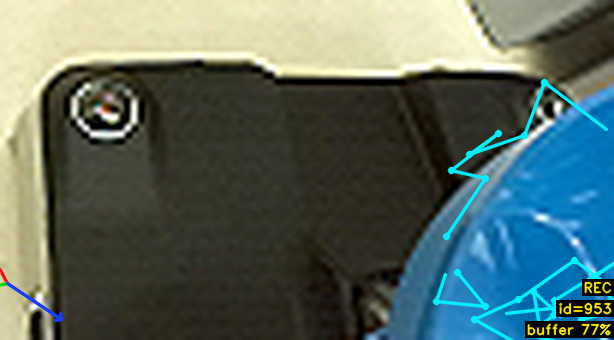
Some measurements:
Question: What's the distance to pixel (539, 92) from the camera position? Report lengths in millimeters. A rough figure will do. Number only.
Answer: 710

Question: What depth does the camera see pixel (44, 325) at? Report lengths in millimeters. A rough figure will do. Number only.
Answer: 426

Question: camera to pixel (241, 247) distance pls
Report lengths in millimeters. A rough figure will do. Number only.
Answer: 479

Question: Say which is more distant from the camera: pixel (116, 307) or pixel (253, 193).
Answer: pixel (253, 193)

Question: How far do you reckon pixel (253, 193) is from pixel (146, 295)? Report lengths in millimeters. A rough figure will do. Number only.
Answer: 131

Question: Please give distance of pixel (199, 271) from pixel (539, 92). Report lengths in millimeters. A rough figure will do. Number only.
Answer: 504

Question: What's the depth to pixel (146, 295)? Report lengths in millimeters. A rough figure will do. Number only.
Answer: 443

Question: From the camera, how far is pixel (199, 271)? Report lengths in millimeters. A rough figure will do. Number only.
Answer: 462

